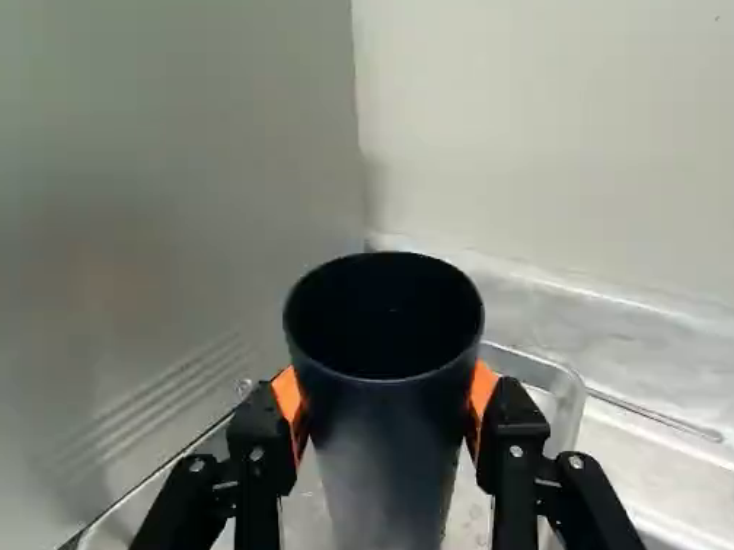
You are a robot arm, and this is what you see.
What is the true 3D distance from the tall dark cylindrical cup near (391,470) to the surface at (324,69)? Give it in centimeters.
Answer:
approximately 28 cm
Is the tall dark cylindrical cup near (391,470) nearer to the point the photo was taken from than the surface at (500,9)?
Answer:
yes
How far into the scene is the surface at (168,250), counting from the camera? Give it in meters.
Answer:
approximately 0.21 m
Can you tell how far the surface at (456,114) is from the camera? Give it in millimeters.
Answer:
approximately 337 mm
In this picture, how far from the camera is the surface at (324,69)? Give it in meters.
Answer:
approximately 0.28 m
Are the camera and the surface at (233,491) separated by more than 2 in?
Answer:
yes
